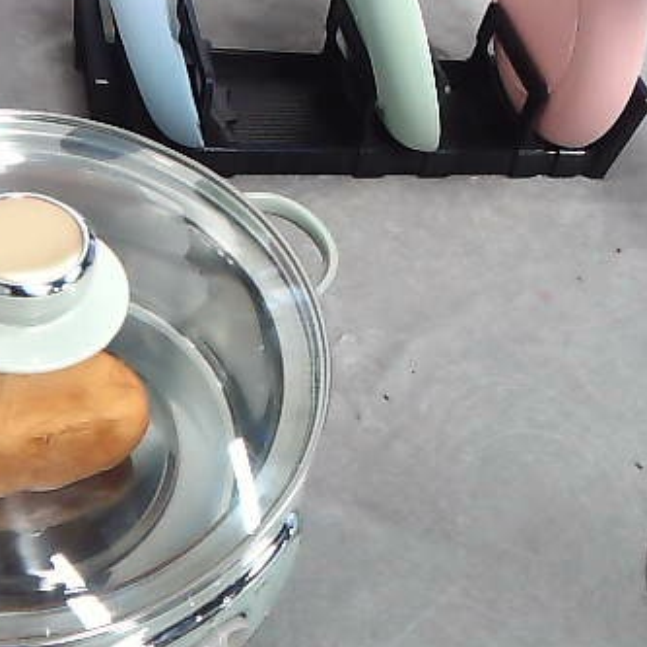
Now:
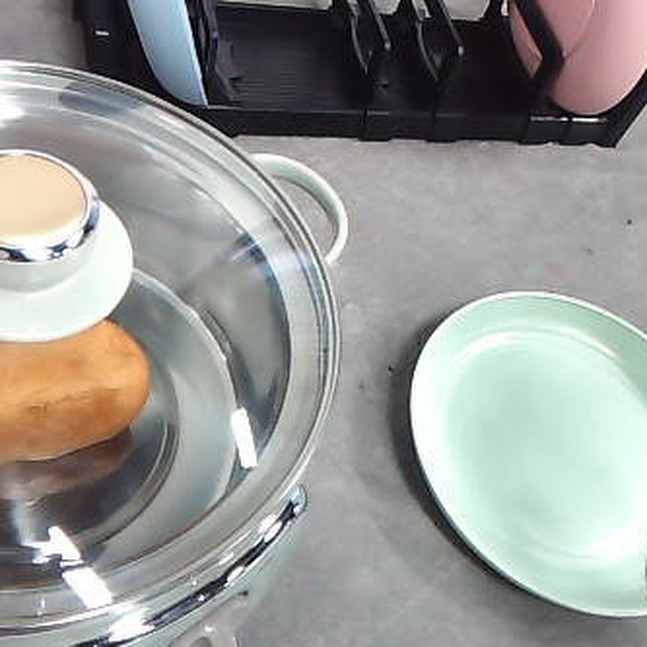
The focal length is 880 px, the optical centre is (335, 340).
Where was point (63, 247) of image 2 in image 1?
[62, 283]
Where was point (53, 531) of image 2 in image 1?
[56, 559]
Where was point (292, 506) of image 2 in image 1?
[287, 528]
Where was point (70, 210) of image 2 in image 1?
[69, 248]
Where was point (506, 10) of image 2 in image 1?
[492, 50]
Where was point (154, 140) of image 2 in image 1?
[150, 182]
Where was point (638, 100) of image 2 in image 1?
[623, 132]
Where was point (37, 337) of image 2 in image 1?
[39, 368]
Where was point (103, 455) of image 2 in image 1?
[104, 486]
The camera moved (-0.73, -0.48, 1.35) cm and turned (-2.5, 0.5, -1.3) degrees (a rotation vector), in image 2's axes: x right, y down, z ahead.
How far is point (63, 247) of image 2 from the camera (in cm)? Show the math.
Same point in image 1: (62, 283)
Lens distortion: small
Without the rotation = (62, 283) rotated by (2.5, -0.5, 1.3) degrees = (54, 238)
Shift in x = 54 - 63 = -9 px, too small to triangulate
Depth ≈ 27.8 cm
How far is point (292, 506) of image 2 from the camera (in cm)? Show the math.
Same point in image 1: (287, 528)
Lens distortion: small
Without the rotation = (287, 528) rotated by (2.5, -0.5, 1.3) degrees = (276, 487)
Shift in y = 487 - 506 = -19 px
Pixels from centre = 487 - 340 = 147 px
Depth = (focal length * move down - pixels from centre * move ahead) / shift = (880 * (-0.48) - 147 * 1.35) / (-19) = (-422.4 - 198.45) / (-19) = -620.85 / (-19) = 32.7 cm
